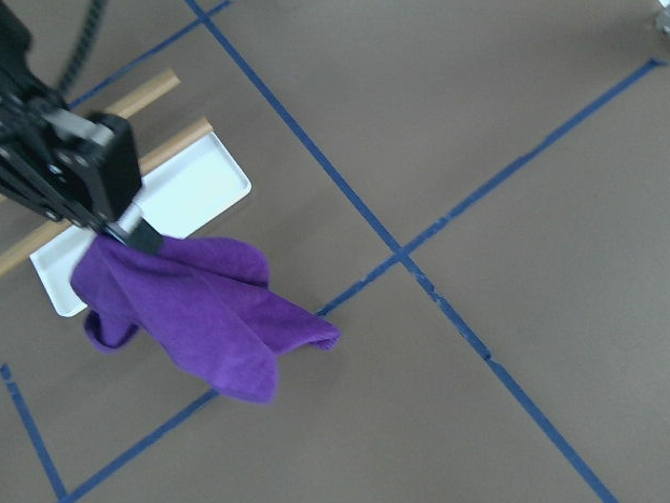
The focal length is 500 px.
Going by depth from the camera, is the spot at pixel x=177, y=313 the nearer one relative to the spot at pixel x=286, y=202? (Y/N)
Y
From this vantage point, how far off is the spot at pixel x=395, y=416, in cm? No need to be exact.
approximately 46cm
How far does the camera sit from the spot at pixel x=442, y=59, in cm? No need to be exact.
approximately 57cm
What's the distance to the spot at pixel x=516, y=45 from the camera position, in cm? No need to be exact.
approximately 56cm
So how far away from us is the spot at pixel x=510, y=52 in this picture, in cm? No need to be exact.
approximately 56cm
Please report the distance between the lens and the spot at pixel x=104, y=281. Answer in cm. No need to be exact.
approximately 34cm
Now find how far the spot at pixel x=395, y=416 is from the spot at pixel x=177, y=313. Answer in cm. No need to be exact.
approximately 23cm
